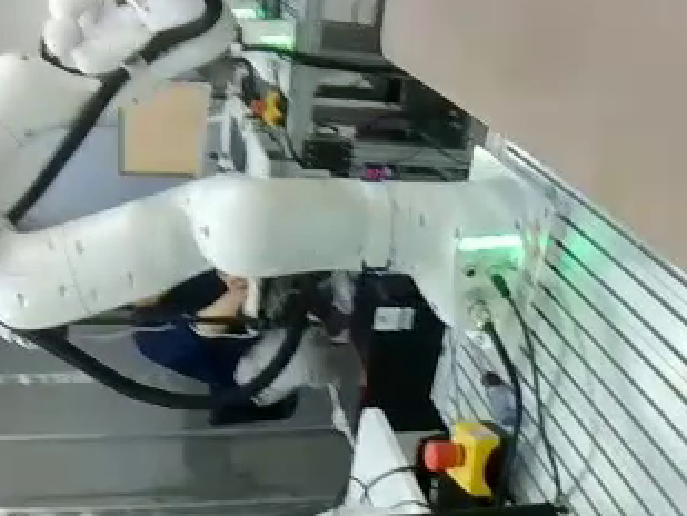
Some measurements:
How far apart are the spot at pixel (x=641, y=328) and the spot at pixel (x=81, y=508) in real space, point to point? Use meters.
3.93 meters.
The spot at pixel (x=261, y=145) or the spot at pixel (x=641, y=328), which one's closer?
The spot at pixel (x=641, y=328).
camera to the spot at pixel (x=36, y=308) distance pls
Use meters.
0.86 meters.
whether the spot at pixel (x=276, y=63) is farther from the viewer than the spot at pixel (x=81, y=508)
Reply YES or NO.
NO.
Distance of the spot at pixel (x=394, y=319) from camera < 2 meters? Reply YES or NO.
NO.
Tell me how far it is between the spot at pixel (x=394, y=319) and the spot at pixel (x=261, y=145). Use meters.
0.70 meters.
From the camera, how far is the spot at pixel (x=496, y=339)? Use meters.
0.92 meters.
